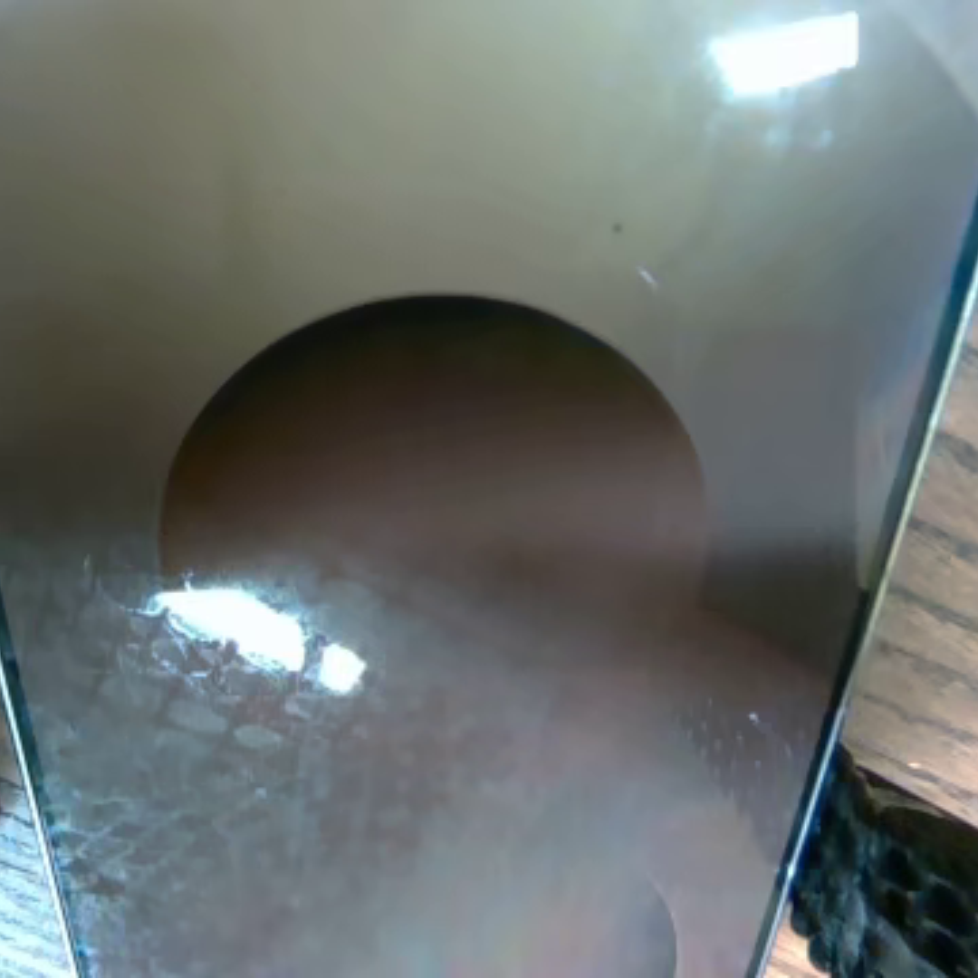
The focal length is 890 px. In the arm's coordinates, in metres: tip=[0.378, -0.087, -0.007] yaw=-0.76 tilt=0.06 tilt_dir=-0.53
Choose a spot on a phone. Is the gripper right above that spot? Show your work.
Phone: at (444, 297)
Spot straight below the gripper: (379, 802)
Gap right in the picture: about 0.005 m
Gap up in the picture: about 0.054 m
Picture right, in the arm's axes = (cos(yaw), sin(yaw)) = (cos(-0.76), sin(-0.76)) = (0.725, -0.689)
Picture up, in the arm's axes = (-sin(yaw), cos(yaw)) = (0.689, 0.725)
Move = gap right * picture right + gap up * picture up = 0.005 * (0.725, -0.689) + 0.054 * (0.689, 0.725) = (0.041, 0.036) m
Goal = tip + move = (0.378, -0.087) + (0.041, 0.036) = (0.419, -0.051) m
Length of the move = sqrt(0.041^2 + 0.036^2) = 0.055 m
Lined up (within 0.02 m)? 0.055 >= 0.02, so no
